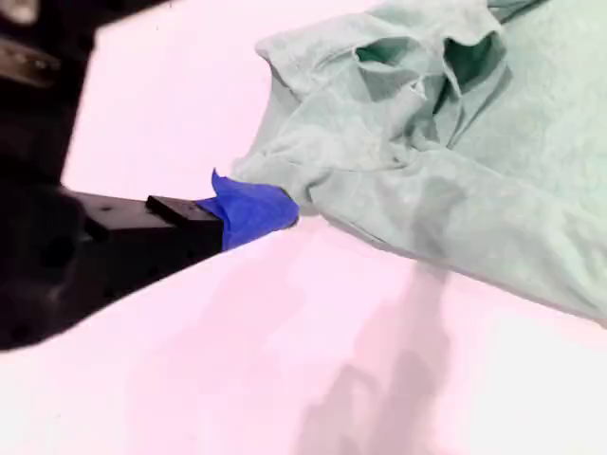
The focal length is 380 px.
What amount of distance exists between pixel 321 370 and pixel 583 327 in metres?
0.103

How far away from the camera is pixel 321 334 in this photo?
0.173 meters

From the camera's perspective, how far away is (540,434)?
0.417 ft

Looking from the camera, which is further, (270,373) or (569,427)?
(270,373)

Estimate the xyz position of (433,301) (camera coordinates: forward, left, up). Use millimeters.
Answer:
(152, -52, -28)

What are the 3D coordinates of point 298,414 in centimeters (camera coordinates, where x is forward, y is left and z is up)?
(17.3, 0.4, -8.5)

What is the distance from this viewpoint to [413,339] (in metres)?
0.153

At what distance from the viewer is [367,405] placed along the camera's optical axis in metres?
0.158

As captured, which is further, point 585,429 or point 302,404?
point 302,404

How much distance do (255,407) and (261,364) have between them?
0.82 inches

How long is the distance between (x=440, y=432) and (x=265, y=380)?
0.274ft

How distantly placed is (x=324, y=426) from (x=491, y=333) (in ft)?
0.270

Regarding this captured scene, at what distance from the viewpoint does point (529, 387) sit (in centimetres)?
13.1

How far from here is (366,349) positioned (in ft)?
0.532

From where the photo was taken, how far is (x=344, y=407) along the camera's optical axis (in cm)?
16.3

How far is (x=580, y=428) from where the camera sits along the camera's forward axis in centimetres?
12.2

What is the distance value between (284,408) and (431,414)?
68 mm

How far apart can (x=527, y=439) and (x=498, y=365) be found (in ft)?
0.082

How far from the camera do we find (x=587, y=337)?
0.410 ft

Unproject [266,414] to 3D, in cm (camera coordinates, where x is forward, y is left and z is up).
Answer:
(18.0, 1.9, -8.8)

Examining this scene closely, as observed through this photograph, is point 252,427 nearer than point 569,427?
No
